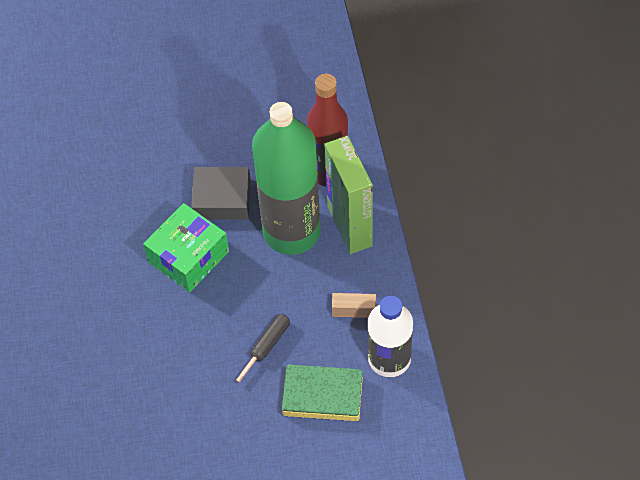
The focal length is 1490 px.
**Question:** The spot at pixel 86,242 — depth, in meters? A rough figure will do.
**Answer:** Around 2.3 metres

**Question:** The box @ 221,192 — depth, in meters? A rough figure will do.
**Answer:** Around 2.3 metres

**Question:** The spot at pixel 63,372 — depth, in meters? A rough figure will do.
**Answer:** Around 2.2 metres

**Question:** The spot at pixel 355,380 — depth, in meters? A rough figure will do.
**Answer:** Around 2.1 metres

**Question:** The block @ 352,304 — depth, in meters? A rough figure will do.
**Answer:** Around 2.2 metres

